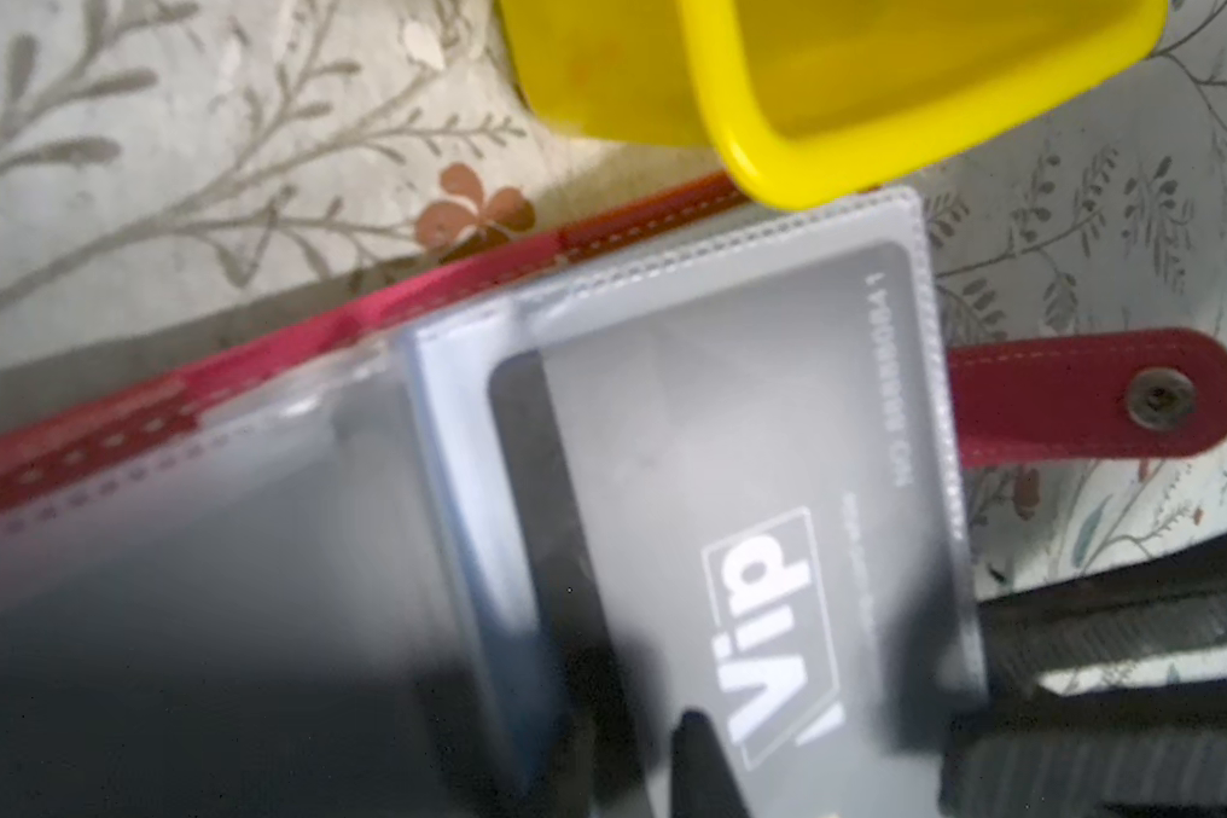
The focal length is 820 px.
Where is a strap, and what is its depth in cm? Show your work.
Location: (1122, 395)
Edge pixels: (1093, 336), (1100, 457)
Apparent size = sqrt((1100 - 1093)**2 + (457 - 336)**2) = 121 px
Real size ~ 2.0 cm
Depth = focal length * real size / apparent size = 820 * 2.0 / 121 = 13.6 cm
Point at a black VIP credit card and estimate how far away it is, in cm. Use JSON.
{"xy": [719, 435], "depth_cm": 9.7}
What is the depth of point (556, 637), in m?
0.090
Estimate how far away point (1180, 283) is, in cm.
23.3
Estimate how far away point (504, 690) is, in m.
0.085
